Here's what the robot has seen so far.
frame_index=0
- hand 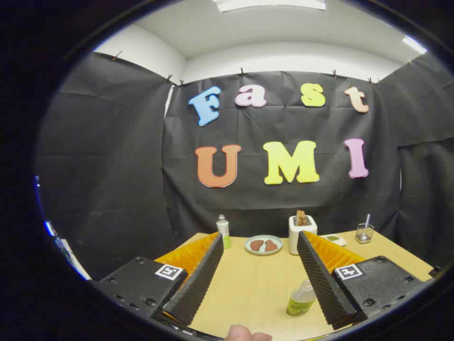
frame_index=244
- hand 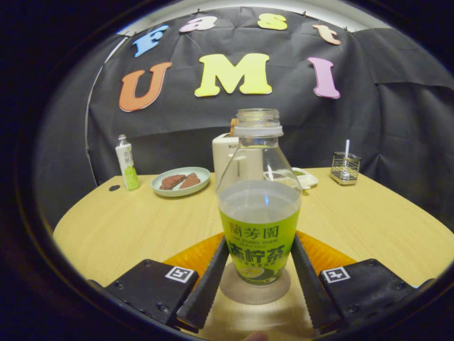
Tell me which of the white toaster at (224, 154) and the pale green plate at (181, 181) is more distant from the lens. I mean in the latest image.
the pale green plate
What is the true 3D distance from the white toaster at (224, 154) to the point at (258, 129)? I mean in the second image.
approx. 246 mm
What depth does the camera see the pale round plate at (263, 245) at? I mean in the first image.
approx. 679 mm
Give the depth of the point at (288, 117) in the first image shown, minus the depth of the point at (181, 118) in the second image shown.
289 mm
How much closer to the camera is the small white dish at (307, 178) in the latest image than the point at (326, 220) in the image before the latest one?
323 mm
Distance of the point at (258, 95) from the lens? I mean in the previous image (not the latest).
approx. 946 mm
